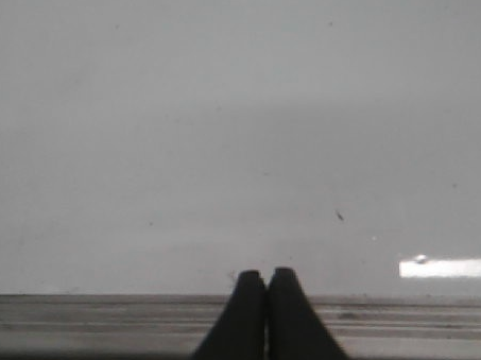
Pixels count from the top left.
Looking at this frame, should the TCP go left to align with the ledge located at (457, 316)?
no
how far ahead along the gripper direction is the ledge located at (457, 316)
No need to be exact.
roughly 3 cm
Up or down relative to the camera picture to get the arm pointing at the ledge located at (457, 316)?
down
